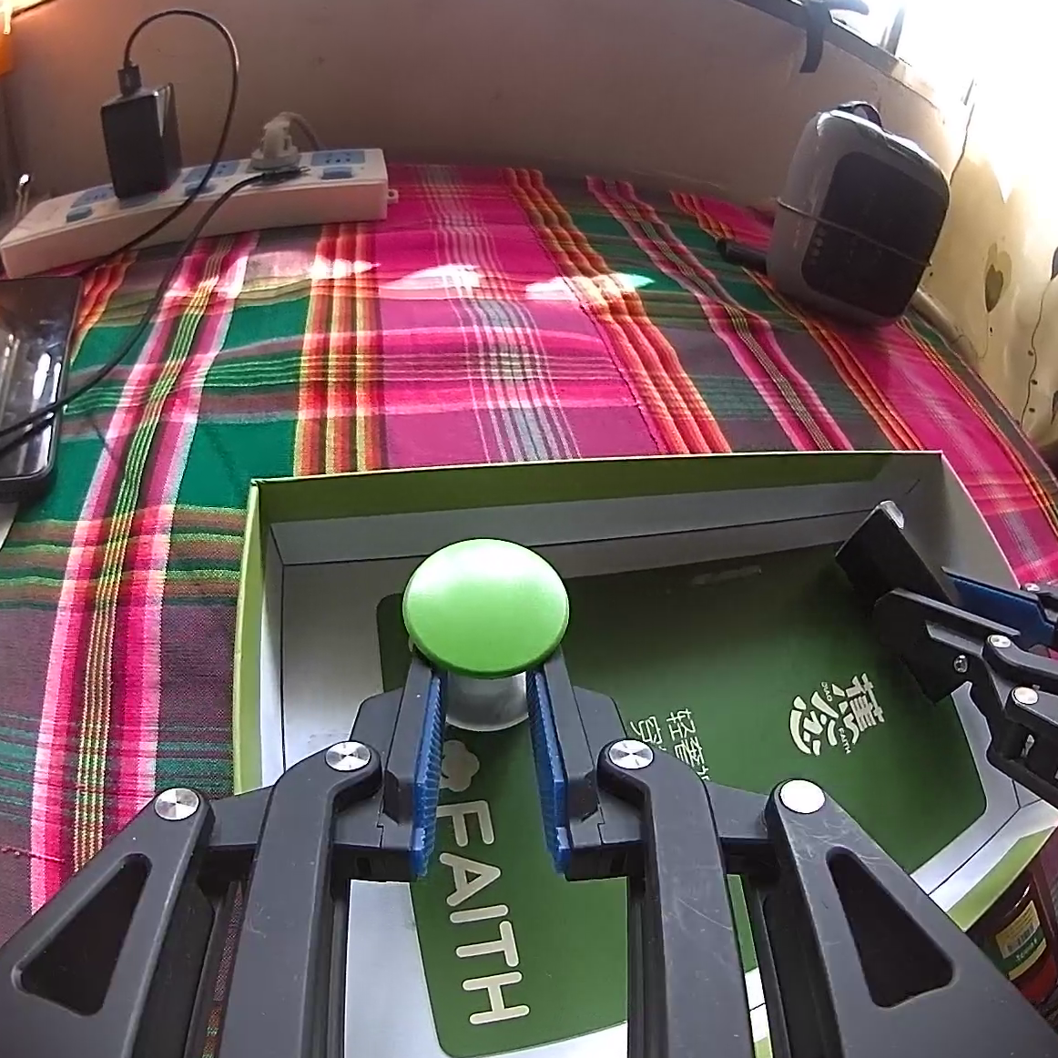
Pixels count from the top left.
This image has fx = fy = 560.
(1) If columns are counted from the image's left edge, is the green disc at pixel (484, 608)'s column number minus the phone at pixel (15, 345)'s positive or negative?
Solution: Positive.
(2) If the image is covered over from the bottom upward, is the green disc at pixel (484, 608) hidden before the phone at pixel (15, 345)?
Solution: Yes.
(3) A point further along the ray from the green disc at pixel (484, 608) past the phone at pixel (15, 345) lies on which side of the phone at pixel (15, 345), right or left?
Solution: Left.
(4) To tow the box at pixel (717, 616) further from the centre of the photo, which side of it should the rope be tied to, right or left?
Solution: Right.
